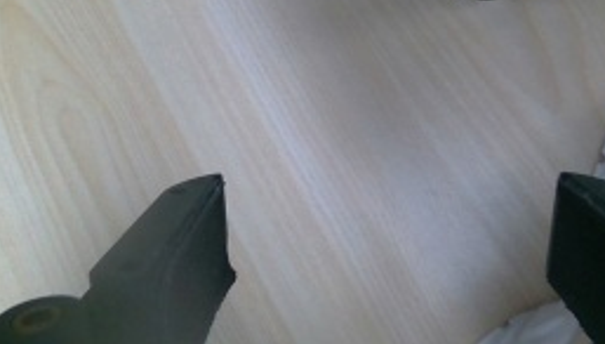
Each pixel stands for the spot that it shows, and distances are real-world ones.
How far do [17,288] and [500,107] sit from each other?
19.2 centimetres

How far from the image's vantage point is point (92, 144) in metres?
0.200

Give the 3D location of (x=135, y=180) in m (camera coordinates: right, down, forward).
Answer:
(-0.062, 0.003, 0.197)

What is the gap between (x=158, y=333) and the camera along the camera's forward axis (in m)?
0.071

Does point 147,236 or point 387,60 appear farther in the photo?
point 387,60

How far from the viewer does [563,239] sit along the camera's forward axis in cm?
9.1

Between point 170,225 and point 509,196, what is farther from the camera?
point 509,196

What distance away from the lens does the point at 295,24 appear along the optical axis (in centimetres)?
20.4

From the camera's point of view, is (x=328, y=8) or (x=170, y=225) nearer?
(x=170, y=225)

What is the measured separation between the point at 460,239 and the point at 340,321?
0.053 m

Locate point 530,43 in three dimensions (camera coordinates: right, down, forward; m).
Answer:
(0.091, -0.051, 0.197)

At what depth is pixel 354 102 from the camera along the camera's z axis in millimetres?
197

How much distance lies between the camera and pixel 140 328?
70 mm

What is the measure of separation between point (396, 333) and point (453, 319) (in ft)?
0.069

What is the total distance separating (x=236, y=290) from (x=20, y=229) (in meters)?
0.083

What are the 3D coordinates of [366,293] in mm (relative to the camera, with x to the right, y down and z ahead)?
(23, 44, 185)

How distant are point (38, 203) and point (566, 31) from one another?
214mm

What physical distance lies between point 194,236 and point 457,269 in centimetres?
12.7

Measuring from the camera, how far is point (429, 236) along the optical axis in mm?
187

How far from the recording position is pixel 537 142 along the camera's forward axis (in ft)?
0.624

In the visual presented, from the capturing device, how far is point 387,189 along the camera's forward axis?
7.50 inches
